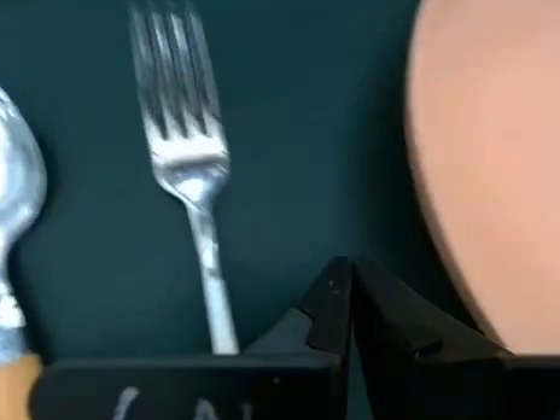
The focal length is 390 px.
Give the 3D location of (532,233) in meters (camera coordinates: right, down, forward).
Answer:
(0.105, 0.010, 0.154)

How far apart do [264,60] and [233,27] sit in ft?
0.067

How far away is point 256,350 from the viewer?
0.198 ft

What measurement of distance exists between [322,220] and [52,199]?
0.096 m

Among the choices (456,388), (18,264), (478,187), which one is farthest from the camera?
(478,187)

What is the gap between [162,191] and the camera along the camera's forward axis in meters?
0.147

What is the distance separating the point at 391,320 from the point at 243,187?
3.73 inches

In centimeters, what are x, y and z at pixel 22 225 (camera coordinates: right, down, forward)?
(-8.4, 0.5, 13.4)

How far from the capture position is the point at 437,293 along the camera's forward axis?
0.149 m

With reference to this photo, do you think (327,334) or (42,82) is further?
(42,82)

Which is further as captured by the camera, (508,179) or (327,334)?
(508,179)

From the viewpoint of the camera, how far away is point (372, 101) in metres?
0.170

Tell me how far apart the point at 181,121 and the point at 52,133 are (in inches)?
1.77

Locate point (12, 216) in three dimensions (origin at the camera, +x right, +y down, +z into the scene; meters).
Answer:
(-0.086, 0.002, 0.133)

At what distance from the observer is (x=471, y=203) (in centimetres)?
15.2

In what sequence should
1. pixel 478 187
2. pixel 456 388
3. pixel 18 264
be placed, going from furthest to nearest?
1. pixel 478 187
2. pixel 18 264
3. pixel 456 388

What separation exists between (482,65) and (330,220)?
100mm

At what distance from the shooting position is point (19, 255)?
135 mm

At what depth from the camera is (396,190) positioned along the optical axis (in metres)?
0.159

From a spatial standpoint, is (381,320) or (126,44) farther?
(126,44)

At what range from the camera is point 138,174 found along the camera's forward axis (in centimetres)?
14.7

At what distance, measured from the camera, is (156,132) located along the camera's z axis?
5.98 inches

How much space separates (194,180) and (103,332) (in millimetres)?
60
